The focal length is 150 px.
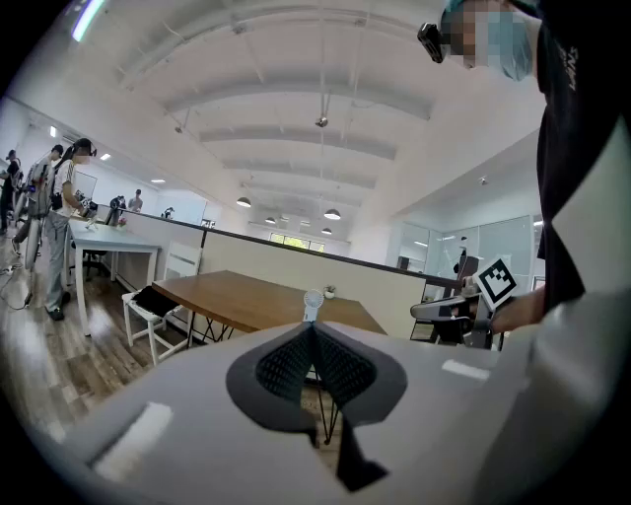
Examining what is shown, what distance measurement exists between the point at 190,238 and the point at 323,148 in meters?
3.633

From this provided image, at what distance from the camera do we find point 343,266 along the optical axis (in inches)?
39.85

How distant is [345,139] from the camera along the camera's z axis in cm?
301.2

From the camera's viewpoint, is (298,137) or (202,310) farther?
(298,137)

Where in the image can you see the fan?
(312,301)

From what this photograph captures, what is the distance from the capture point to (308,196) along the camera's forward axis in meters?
5.529

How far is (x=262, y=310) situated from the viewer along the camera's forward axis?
1.813ft

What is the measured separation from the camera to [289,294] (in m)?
0.838

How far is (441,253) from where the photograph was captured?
3588mm

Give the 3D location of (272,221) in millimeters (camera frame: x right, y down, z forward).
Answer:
(-1717, -1228, 6034)

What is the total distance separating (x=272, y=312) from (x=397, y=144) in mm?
4069

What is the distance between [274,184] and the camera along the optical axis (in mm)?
5162

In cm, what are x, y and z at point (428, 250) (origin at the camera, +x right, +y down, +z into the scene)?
(329.4, -2.0, 366.7)

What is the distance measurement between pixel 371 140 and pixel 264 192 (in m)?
4.313

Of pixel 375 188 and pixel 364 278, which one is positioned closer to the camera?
pixel 364 278

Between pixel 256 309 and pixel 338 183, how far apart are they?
4887 mm

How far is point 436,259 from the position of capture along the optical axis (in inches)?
143.16

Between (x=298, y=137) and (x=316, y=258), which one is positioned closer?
(x=316, y=258)
